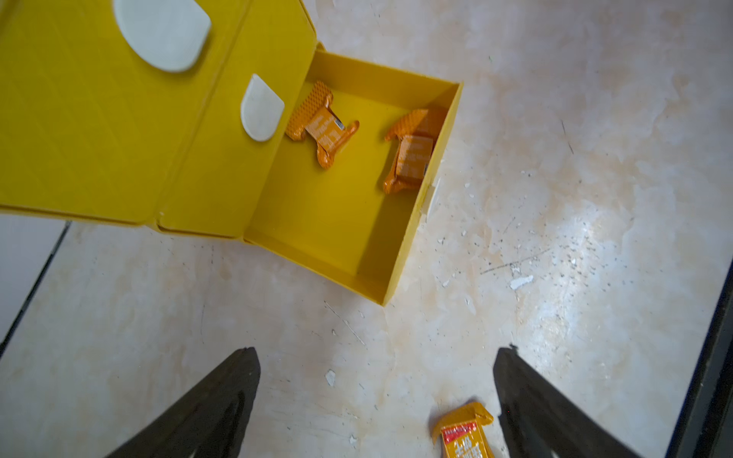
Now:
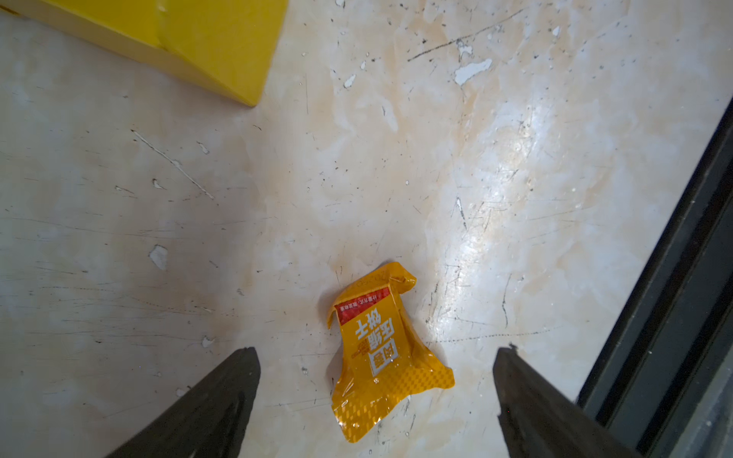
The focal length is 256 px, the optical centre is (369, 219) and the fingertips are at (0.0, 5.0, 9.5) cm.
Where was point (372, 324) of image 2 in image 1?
[466, 447]
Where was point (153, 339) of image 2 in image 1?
[320, 432]
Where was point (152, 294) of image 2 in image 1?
[323, 400]
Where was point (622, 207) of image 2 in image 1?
[643, 381]
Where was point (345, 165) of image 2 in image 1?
[443, 332]
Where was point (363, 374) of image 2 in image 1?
out of view
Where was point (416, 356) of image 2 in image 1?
out of view
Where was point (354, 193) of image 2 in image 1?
[449, 350]
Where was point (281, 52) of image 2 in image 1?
[407, 265]
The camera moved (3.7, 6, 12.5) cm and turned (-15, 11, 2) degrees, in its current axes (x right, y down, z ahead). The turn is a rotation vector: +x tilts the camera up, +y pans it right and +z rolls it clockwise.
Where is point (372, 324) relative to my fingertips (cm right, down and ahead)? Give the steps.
Match in image 1: (466, 447)
Lens distortion: small
Without the rotation = (466, 447) rotated by (15, -11, -2) degrees = (407, 339)
Parallax in x = 407 - 372 = 35 px
Pixels from centre = 407 - 369 = 38 px
Depth = (focal length × move right - pixels from centre × move ahead) / parallax = (256 × 3.7 - 38 × 12.5) / 35 = (947.2 - 475) / 35 = 472.2 / 35 = 13.5 cm
Right of the camera ≈ 0.2 cm
Down from the camera ≈ 5.2 cm
From the fingertips = (right, down, depth) - fingertips = (0.2, 5.2, 13.5) - (0.0, 5.0, 9.5) = (0.2, 0.2, 4.0) cm
Between the fingers? no
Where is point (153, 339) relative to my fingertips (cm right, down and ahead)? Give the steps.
Match in image 1: (320, 432)
Lens distortion: small
Without the rotation = (320, 432) rotated by (15, -11, -2) degrees = (284, 346)
Parallax in x = 284 - 153 = 131 px
Pixels from centre = 284 - 369 = -85 px
Depth = (focal length × move right - pixels from centre × move ahead) / parallax = (256 × 3.7 - (-85) × 12.5) / 131 = (947.2 - (-1062.5)) / 131 = 2009.7 / 131 = 15.3 cm
Right of the camera ≈ -12.9 cm
Down from the camera ≈ 6.8 cm
From the fingertips = (right, down, depth) - fingertips = (-12.9, 6.8, 15.3) - (0.0, 5.0, 9.5) = (-12.9, 1.8, 5.8) cm
Between the fingers? no
